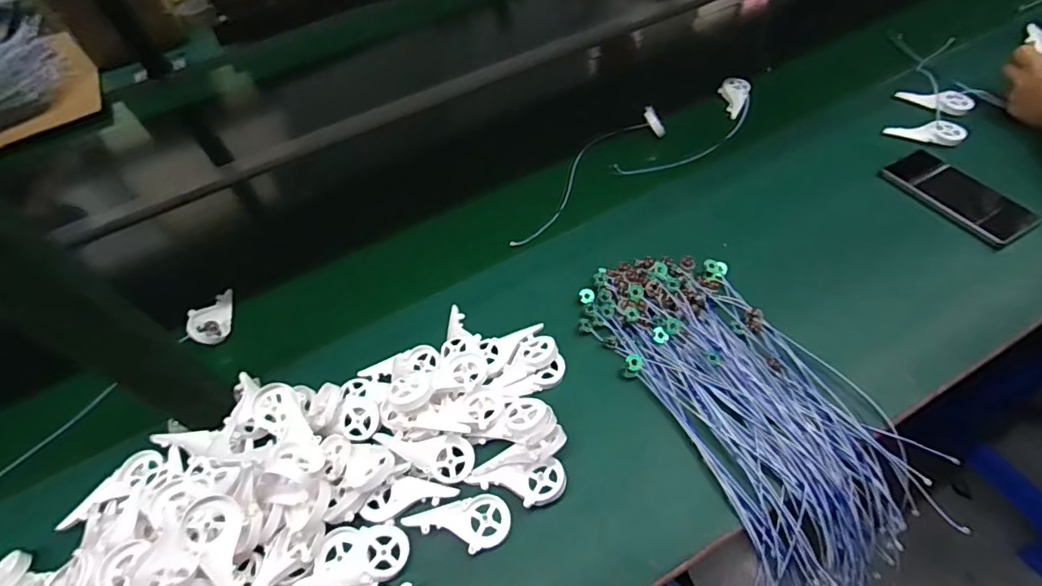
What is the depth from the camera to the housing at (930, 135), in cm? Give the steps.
Edge pixels: (885, 127), (963, 140)
Real size parallel to the image plane ~ 11.3 cm
Size in pixels = sqrt((963 - 885)**2 + (140 - 127)**2) = 79 px
Focal length ~ 510 px
Distance = focal length * real size / size in pixels = 510 * 11.3 / 79 = 72.9 cm
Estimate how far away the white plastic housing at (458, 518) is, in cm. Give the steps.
Edge pixels: (405, 525), (499, 497)
Real size parallel to the image plane ~ 8.9 cm
Size in pixels = sqrt((499 - 405)**2 + (525 - 497)**2) = 98 px
Distance = focal length * real size / size in pixels = 510 * 8.9 / 98 = 46.3 cm
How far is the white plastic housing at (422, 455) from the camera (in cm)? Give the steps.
Edge pixels: (376, 442), (471, 443)
Real size parallel to the image plane ~ 9.1 cm
Size in pixels = sqrt((471 - 376)**2 + (443 - 442)**2) = 95 px
Distance = focal length * real size / size in pixels = 510 * 9.1 / 95 = 48.9 cm
